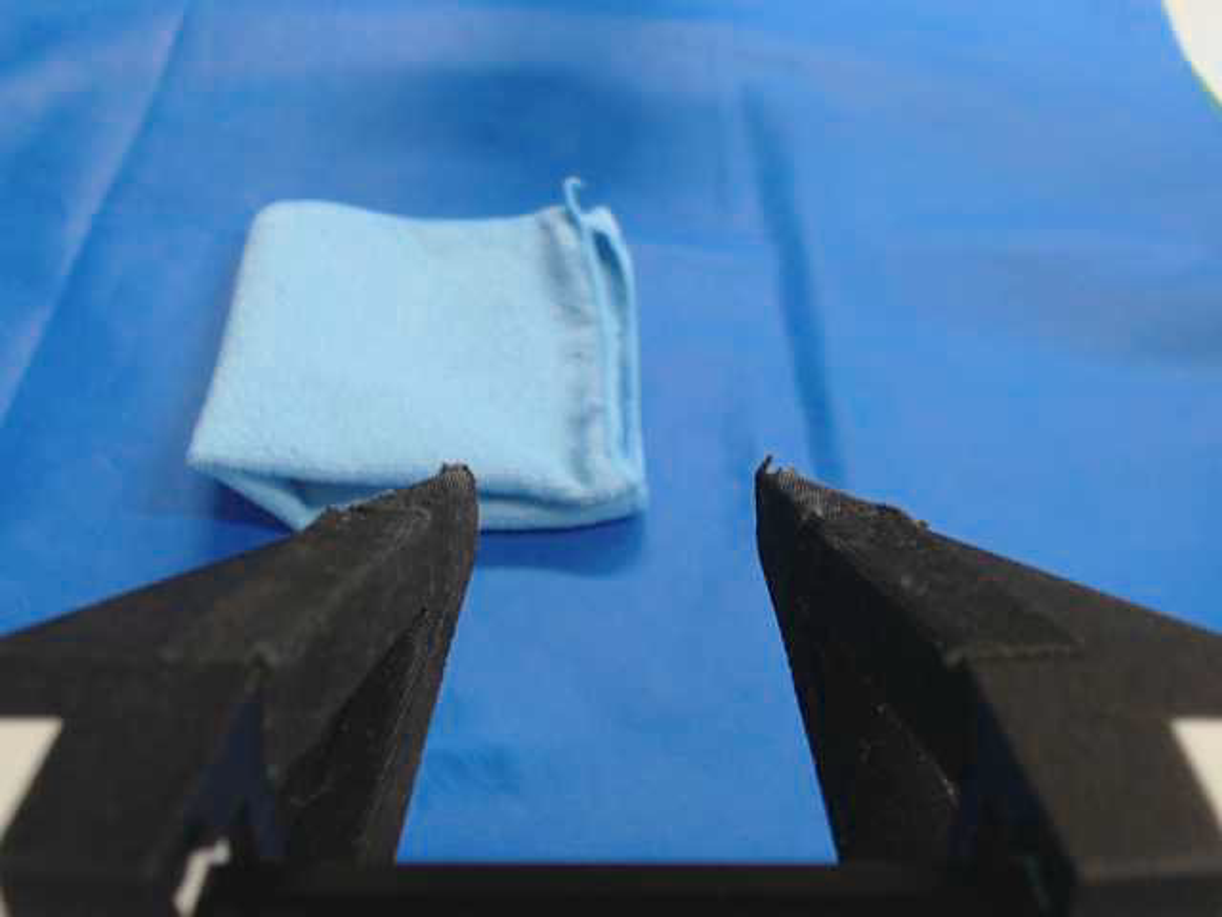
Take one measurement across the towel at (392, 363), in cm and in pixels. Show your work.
Actual size ≈ 14.7 cm
Edge pixels: (215, 374), (636, 349)
Size in the image = sqrt((636 - 215)^2 + (374 - 349)^2) = 422 px
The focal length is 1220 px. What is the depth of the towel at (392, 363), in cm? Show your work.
Distance from the camera = focal length * actual size / size in the image = 1220 * 14.7 / 422 = 42.5 cm
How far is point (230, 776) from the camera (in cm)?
9.0
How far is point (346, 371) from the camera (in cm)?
40.3
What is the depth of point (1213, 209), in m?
0.534
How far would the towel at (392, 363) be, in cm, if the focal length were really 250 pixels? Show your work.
Distance from the camera = focal length * actual size / size in the image = 250 * 14.7 / 422 = 8.7 cm
